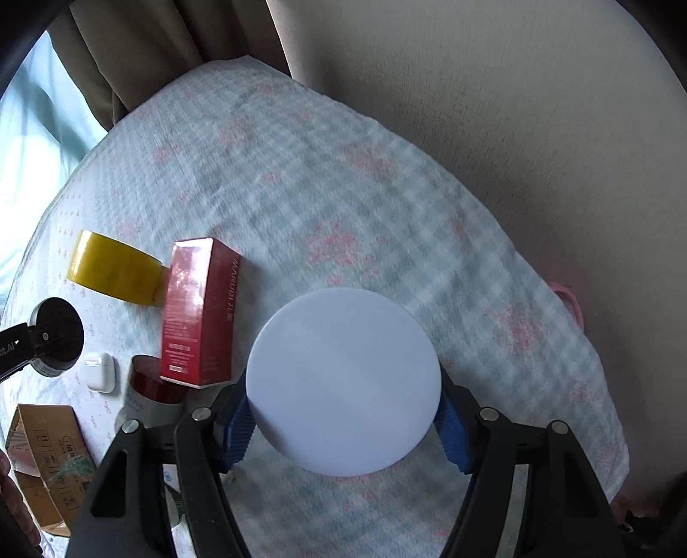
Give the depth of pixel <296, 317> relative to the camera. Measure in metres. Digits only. 0.090
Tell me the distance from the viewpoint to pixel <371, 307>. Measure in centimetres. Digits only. 9.0
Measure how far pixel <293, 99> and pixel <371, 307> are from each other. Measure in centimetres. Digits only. 30.6
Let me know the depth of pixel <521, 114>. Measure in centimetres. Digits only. 20.0
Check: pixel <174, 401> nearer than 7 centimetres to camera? no
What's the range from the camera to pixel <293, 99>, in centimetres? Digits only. 25.8
